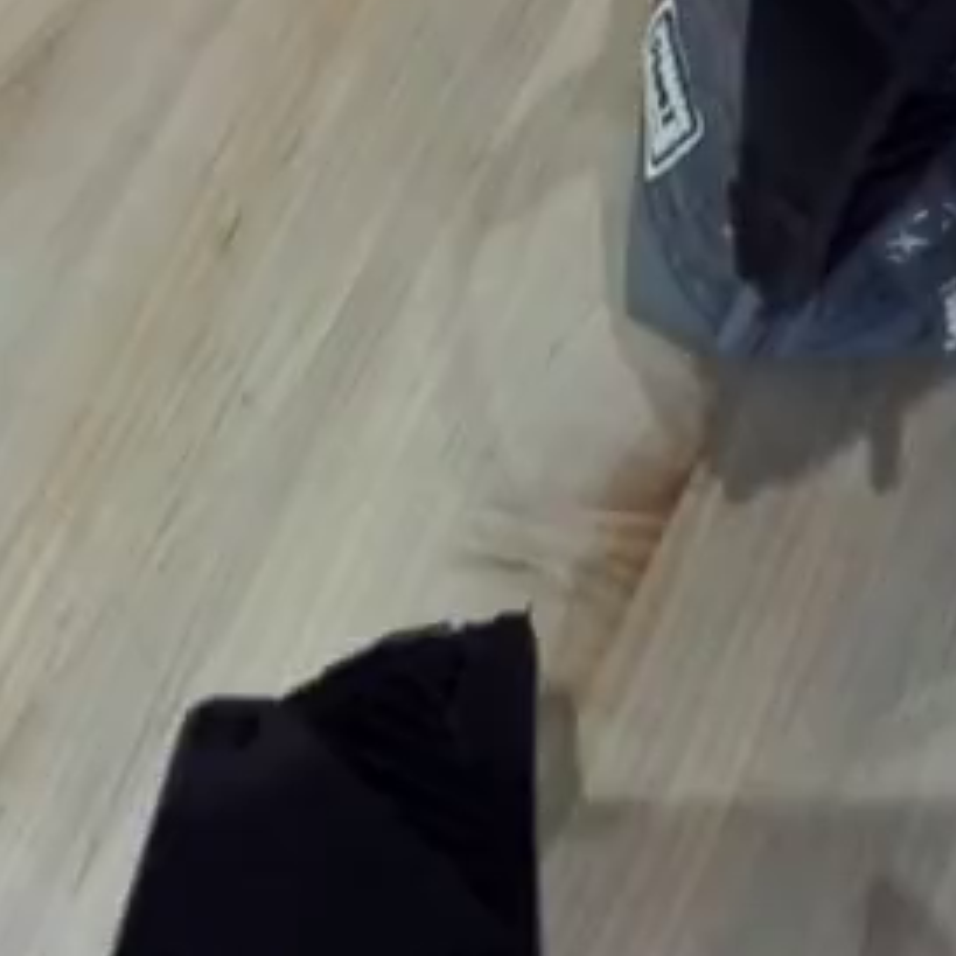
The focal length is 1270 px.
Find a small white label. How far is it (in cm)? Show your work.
Location: (670, 113)
Opposite edges: (674, 1), (674, 162)
Size in pixels = 162 - 1 = 161 px
Real size ≈ 3.9 cm
Distance = focal length × real size / size in pixels = 1270 × 3.9 / 161 = 30.8 cm
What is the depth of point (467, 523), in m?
0.322
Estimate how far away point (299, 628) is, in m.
0.320
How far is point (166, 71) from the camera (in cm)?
36.9
